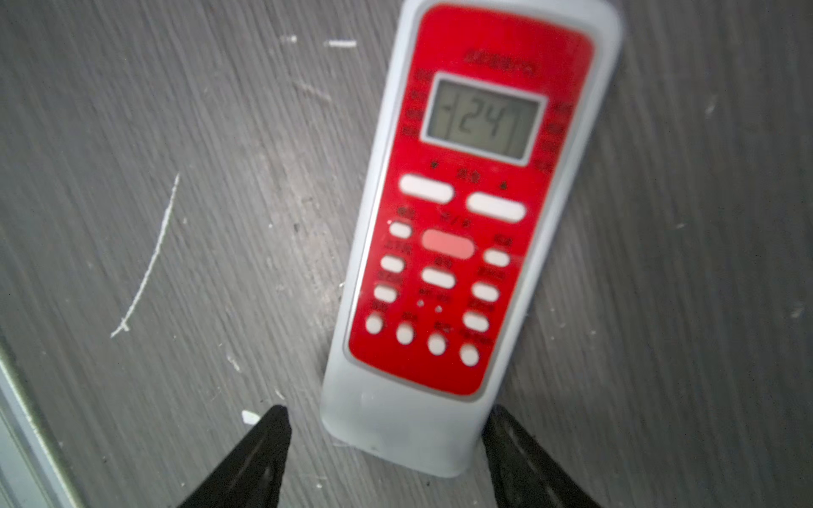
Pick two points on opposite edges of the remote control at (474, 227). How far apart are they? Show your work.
Real size: about 5.5 cm
Endpoints: (361, 202), (549, 245)
Size in the image = sqrt((549 - 361)^2 + (245 - 202)^2) = 193 px
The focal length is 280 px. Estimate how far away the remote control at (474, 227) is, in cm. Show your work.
Depth = focal length * real size / size in the image = 280 * 5.5 / 193 = 8.0 cm
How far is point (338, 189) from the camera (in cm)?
9.7
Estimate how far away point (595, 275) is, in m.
0.089
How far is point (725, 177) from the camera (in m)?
0.079
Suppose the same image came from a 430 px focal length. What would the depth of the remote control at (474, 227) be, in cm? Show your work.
Depth = focal length * real size / size in the image = 430 * 5.5 / 193 = 12.3 cm
